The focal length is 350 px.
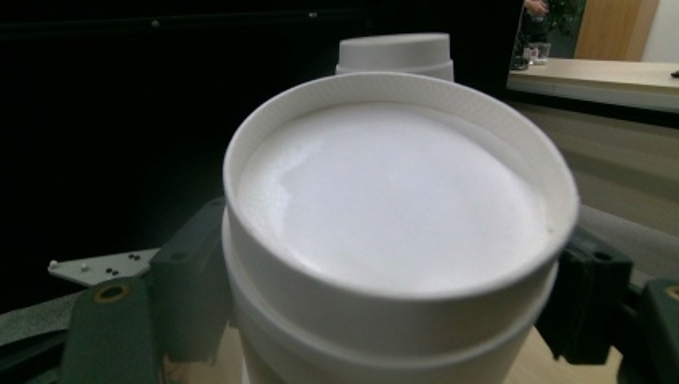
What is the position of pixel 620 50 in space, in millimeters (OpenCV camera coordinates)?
(2614, -1312, 3207)

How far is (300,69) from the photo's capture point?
4.233 feet

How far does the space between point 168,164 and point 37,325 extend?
87.8cm

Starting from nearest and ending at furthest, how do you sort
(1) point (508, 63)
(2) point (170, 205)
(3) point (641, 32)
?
(1) point (508, 63) < (2) point (170, 205) < (3) point (641, 32)

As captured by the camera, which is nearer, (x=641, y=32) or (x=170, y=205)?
(x=170, y=205)

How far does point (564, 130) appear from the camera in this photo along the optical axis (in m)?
1.397

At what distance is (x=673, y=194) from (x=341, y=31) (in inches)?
50.00

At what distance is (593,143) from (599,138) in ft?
0.087

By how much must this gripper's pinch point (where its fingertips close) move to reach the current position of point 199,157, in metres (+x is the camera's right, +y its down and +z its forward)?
(-0.508, -0.128, 1.130)

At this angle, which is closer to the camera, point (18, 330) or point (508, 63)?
point (508, 63)

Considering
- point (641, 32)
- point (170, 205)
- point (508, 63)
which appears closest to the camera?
point (508, 63)

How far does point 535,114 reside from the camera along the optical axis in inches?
58.28

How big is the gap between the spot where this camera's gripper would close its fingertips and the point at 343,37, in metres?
1.346

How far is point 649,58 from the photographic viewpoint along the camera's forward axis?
3222mm

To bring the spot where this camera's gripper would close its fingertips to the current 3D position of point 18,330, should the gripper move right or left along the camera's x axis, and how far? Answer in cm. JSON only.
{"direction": "left", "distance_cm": 125.6}

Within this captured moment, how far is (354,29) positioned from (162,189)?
0.924m

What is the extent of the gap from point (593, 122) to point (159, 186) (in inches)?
63.53

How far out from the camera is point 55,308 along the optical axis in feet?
4.744

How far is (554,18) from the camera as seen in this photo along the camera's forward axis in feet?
11.792

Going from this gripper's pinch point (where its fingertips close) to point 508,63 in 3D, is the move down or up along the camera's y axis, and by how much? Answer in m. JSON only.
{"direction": "up", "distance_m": 0.426}

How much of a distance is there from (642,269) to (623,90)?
71.6cm

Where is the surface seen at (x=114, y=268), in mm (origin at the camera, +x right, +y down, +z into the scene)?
(-186, 63, 286)

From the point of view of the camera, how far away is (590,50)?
11.258 ft

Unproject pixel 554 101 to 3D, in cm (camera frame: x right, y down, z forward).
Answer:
(65.2, -27.2, 104.4)

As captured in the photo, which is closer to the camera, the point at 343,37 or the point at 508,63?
the point at 508,63

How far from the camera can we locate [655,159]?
3.846ft

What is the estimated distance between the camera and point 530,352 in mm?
382
